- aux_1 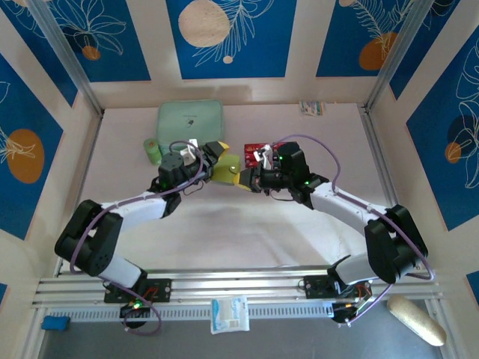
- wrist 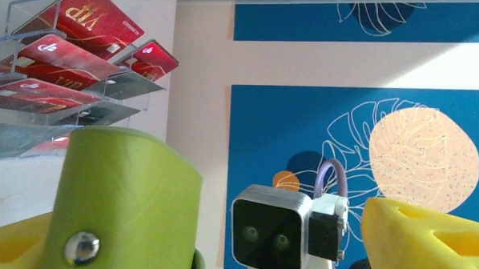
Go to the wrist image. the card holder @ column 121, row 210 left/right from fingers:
Left by 2.2cm
